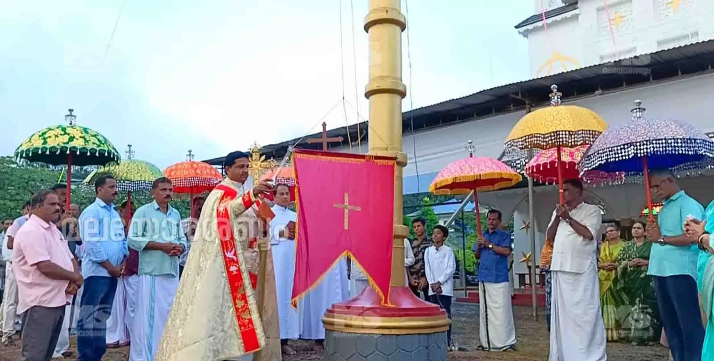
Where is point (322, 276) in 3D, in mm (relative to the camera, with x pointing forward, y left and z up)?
(3959, 219, -606)

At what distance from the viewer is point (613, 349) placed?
23.0ft

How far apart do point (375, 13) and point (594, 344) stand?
3.31 m

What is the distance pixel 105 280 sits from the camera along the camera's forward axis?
5.39m

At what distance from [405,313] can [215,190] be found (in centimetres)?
162

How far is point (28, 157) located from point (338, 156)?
384 cm

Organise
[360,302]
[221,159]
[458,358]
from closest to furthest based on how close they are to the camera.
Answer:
[360,302] < [458,358] < [221,159]

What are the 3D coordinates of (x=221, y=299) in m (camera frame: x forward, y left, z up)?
(4.20, 0.92, -0.80)

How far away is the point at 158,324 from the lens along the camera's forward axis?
5.39 meters

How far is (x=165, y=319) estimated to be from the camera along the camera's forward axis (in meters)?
5.40

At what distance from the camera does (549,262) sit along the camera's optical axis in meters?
6.11

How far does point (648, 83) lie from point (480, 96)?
2.50 meters

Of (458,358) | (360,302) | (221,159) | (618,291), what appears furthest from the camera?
(221,159)

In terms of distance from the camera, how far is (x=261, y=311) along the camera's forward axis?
4688 millimetres

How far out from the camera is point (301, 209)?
155 inches

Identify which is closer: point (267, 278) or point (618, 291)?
point (267, 278)

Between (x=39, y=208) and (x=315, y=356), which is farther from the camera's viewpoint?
(x=315, y=356)

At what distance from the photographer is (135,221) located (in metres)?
5.30

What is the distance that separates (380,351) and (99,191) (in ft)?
9.78

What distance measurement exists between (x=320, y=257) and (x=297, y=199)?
0.40m

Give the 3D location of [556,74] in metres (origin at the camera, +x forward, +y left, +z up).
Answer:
(9.27, -2.96, 1.57)

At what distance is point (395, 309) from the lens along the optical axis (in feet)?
13.0
